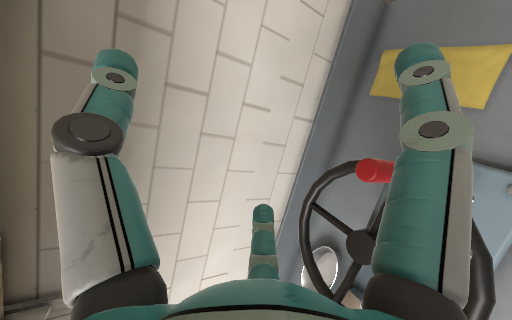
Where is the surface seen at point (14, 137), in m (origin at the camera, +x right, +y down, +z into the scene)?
(-0.320, -0.030, 0.287)

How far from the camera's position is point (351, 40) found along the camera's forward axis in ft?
1.72

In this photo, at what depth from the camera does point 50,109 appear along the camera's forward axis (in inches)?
11.63

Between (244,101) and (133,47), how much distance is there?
206 mm

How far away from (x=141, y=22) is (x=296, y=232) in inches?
24.98

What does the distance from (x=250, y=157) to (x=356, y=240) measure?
293 mm

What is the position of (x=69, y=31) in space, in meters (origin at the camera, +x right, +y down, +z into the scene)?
(-0.242, -0.166, 0.280)

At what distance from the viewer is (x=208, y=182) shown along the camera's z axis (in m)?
0.47

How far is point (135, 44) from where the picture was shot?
320 mm

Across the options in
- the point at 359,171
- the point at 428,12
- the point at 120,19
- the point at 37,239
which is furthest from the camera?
the point at 428,12

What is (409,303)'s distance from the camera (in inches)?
1.70

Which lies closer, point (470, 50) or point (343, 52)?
point (470, 50)

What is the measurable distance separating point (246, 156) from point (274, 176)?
0.363 ft

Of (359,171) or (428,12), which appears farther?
(428,12)

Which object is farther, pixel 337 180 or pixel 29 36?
pixel 337 180

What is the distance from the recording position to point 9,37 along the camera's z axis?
0.839ft

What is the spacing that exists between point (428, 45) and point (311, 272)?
31.2 cm

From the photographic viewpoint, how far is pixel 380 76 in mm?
537

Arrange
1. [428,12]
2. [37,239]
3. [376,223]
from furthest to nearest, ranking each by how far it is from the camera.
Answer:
[428,12], [37,239], [376,223]

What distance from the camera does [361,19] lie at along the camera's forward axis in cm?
51.8

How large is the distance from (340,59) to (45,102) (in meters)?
0.57

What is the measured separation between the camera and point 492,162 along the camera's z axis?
0.37 meters

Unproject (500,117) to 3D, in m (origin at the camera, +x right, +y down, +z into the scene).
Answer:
(0.419, -0.073, 0.370)
